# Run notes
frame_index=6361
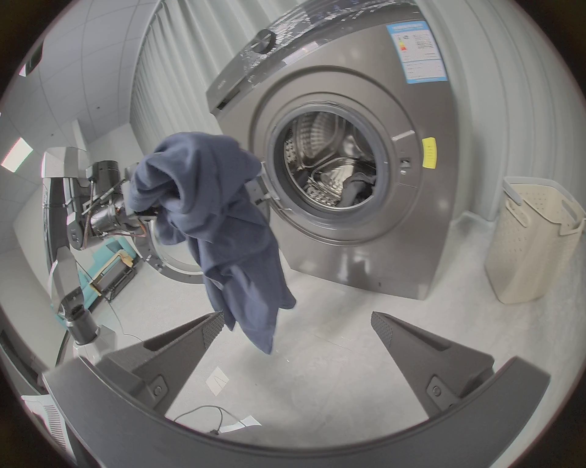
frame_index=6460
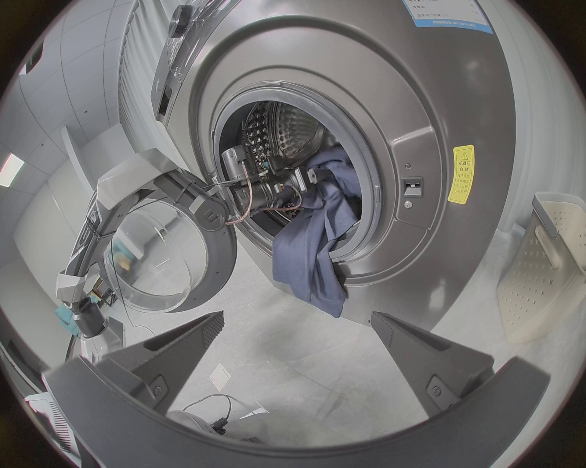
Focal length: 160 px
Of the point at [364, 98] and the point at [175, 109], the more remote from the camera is the point at [175, 109].
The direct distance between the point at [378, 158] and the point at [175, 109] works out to thirty-eight centimetres.
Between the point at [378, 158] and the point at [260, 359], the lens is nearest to the point at [378, 158].
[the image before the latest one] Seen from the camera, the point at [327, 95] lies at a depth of twenty-five centimetres.
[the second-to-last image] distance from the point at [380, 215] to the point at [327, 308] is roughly forty-one centimetres
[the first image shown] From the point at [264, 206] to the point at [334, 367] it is fifty-five centimetres.
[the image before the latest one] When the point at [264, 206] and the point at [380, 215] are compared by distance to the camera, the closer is the point at [380, 215].
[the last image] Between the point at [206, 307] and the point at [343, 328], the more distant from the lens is the point at [206, 307].
